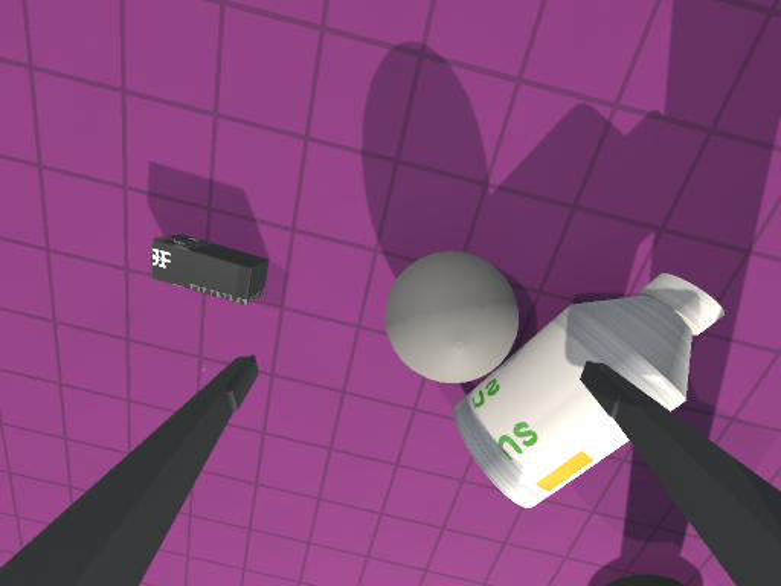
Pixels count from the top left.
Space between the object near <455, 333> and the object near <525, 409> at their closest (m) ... 0.014 m
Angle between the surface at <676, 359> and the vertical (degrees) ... 53 degrees
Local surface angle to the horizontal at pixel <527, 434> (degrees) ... 35 degrees
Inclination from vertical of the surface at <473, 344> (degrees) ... 80 degrees
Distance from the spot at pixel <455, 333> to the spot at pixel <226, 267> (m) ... 0.128 m
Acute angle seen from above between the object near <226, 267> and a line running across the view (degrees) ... 16 degrees
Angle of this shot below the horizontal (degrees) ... 73 degrees
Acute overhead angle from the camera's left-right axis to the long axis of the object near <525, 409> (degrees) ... 49 degrees
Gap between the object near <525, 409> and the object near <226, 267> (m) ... 0.137 m
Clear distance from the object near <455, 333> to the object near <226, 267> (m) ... 0.077 m
